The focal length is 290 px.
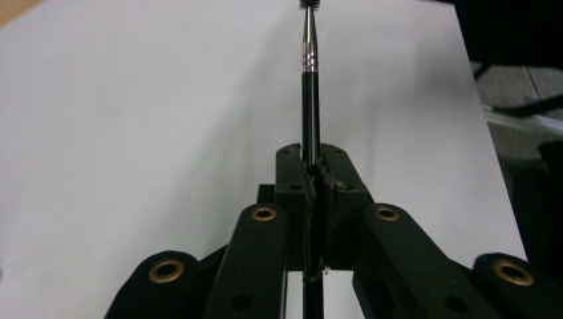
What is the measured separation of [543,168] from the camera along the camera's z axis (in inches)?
11.04

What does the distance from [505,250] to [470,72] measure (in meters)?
0.198

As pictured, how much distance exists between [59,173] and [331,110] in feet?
0.709

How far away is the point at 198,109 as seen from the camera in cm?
24.9

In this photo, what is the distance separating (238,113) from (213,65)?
74 mm

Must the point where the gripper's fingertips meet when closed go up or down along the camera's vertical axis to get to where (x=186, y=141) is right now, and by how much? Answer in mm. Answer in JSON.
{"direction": "up", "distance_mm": 22}

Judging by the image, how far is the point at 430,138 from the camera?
241 millimetres

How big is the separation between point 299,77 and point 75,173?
0.203 meters

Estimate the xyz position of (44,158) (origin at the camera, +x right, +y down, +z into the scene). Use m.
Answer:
(-0.175, -0.001, 0.211)

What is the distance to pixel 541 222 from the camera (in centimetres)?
24.7

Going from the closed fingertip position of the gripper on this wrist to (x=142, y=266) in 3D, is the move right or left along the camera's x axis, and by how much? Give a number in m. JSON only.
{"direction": "left", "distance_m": 0.038}

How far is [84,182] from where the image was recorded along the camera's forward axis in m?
0.201

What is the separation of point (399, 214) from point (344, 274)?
113 millimetres

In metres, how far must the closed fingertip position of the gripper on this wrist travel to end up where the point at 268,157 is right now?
0.110

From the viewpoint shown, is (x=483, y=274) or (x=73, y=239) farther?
(x=73, y=239)

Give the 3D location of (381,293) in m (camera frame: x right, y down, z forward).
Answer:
(0.024, 0.031, 0.068)

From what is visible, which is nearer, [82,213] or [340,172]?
[340,172]

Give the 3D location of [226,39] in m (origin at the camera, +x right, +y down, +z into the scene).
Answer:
(-0.061, -0.133, 0.316)

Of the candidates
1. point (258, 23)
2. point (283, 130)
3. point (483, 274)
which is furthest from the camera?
point (258, 23)

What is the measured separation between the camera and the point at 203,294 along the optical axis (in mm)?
62

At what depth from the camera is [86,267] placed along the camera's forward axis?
167mm

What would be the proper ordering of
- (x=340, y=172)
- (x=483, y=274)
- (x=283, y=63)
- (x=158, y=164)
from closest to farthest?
1. (x=483, y=274)
2. (x=340, y=172)
3. (x=158, y=164)
4. (x=283, y=63)

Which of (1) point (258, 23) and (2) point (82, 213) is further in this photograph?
(1) point (258, 23)

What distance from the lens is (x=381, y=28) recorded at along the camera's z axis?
1.131 ft

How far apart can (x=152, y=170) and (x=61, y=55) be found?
0.614 ft

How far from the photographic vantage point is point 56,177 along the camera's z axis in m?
0.202

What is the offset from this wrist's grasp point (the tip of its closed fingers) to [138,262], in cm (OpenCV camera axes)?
(-9.4, 5.3, 5.6)
